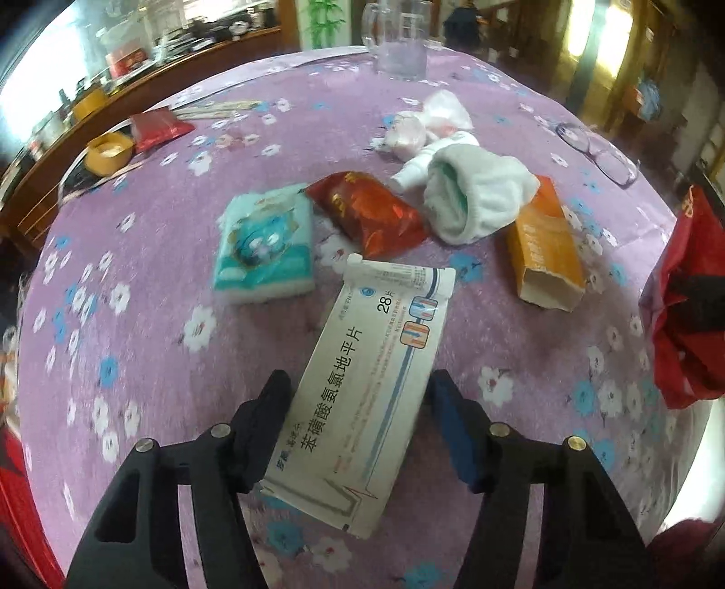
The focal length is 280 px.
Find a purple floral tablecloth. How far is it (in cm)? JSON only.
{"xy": [135, 363], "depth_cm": 12.7}
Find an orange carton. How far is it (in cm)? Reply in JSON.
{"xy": [543, 245], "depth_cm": 13.4}
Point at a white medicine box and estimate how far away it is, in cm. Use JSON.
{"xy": [367, 399], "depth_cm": 11.0}
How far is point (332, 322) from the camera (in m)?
0.127
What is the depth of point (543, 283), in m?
0.130
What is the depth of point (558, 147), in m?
0.247
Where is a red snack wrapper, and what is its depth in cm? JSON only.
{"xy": [369, 213], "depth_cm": 13.6}
